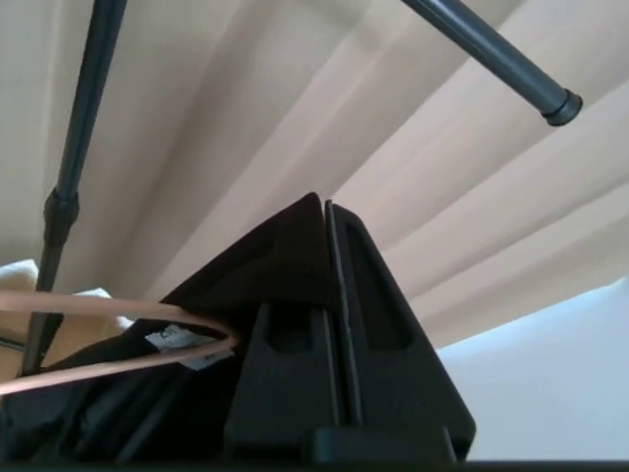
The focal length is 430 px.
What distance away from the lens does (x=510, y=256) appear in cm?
89.0

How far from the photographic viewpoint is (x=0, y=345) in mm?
937

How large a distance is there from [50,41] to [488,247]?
32.03 inches

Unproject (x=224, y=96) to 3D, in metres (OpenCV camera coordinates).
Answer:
(-0.122, -0.190, 0.568)

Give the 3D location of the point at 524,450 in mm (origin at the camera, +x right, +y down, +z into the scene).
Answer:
(406, 414, 834)

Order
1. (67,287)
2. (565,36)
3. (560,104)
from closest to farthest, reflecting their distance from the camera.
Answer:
(560,104)
(565,36)
(67,287)

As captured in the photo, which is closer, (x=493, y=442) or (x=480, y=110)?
(x=480, y=110)

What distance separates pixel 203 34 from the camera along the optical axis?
499mm

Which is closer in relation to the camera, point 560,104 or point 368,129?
point 560,104

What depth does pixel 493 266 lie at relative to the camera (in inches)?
36.52

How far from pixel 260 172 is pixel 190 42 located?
0.771 feet

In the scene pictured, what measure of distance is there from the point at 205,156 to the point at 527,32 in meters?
0.46

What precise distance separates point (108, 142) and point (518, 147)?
63.3 cm

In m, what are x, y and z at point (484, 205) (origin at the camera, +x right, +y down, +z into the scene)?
(0.295, -0.054, 0.755)

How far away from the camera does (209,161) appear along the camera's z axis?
0.68 meters

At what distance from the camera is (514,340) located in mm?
902

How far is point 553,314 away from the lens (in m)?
0.85

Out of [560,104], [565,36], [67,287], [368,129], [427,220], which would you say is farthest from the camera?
[67,287]

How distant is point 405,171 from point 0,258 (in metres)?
0.97

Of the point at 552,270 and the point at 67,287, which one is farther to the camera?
the point at 67,287

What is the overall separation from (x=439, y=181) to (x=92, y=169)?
58.9cm

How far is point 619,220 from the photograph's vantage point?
0.77m

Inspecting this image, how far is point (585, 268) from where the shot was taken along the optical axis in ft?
2.71
